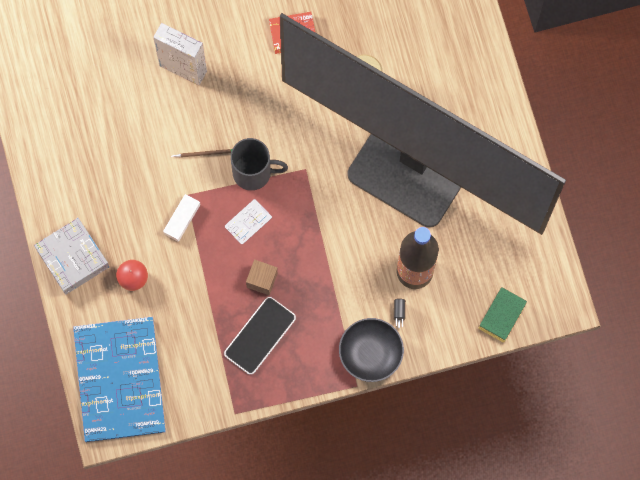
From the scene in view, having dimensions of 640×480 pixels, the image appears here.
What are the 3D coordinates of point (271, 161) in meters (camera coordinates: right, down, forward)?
(-0.099, -0.160, 4.295)

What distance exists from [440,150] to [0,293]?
1474mm

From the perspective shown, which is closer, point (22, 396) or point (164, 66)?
point (164, 66)

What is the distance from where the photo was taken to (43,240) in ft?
14.14

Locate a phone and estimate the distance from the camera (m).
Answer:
(260,335), 4.294 m

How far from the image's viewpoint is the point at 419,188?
14.345ft

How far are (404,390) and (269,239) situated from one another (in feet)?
2.88

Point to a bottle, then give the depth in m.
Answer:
(417, 259), 4.128 m

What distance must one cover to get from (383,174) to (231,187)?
31.6cm

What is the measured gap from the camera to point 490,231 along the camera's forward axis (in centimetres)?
436.1

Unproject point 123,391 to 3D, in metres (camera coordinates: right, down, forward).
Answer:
(-0.397, 0.306, 4.262)

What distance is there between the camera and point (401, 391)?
5091 millimetres

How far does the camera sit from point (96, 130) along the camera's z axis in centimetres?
441.0

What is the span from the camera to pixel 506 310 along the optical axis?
4286 mm

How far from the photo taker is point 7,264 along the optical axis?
203.30 inches

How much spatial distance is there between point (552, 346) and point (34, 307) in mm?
1262

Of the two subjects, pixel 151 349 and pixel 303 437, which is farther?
pixel 303 437

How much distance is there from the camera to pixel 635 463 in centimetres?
505.0

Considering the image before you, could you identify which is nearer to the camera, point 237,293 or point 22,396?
point 237,293
